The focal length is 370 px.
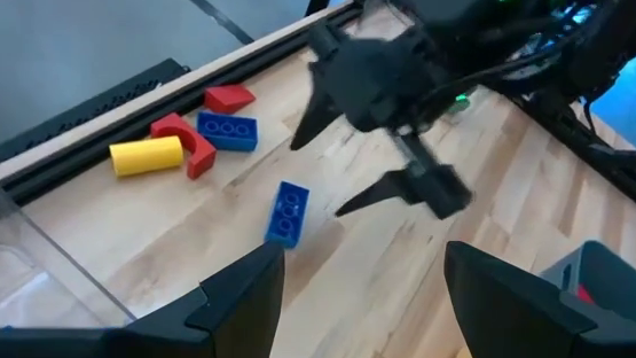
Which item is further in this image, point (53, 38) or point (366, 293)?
point (53, 38)

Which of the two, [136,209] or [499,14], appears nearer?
[499,14]

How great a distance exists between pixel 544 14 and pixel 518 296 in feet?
0.660

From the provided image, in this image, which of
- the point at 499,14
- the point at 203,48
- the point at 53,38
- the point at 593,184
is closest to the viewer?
the point at 499,14

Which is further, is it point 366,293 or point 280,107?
point 280,107

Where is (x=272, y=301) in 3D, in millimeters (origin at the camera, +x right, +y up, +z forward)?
(-11, -29, 88)

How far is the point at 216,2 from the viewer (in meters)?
1.864

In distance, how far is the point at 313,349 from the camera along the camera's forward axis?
33.5 centimetres

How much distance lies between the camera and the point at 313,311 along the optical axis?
354 mm

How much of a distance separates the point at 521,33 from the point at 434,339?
30.5 centimetres

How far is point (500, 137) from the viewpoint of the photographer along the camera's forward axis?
24.21 inches

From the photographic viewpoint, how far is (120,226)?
33.6cm

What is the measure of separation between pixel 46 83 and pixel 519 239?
154.5 cm

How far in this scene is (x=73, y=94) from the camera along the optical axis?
4.413 ft

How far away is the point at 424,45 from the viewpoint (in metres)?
0.244

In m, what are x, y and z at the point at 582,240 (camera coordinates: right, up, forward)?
(0.407, -0.094, 0.549)

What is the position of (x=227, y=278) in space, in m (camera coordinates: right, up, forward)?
(-0.019, -0.021, 0.077)

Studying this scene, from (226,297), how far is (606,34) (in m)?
0.246

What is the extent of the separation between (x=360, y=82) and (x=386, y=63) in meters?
0.031

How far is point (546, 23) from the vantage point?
0.677 feet

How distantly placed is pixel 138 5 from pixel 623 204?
74.15 inches

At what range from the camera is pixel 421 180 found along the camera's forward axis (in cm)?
24.9

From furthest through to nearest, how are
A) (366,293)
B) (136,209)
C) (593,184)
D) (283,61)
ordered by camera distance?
(593,184)
(283,61)
(366,293)
(136,209)
